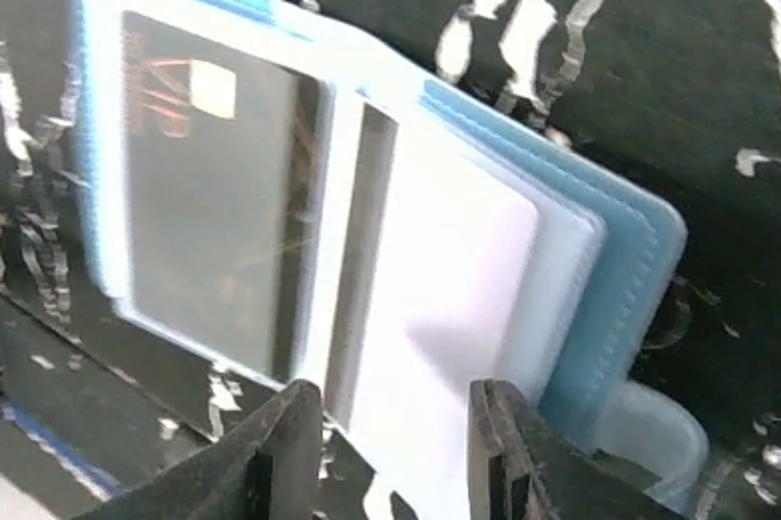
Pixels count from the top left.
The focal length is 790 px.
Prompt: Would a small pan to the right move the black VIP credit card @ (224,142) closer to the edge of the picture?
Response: yes

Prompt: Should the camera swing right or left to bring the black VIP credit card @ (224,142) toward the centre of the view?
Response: left

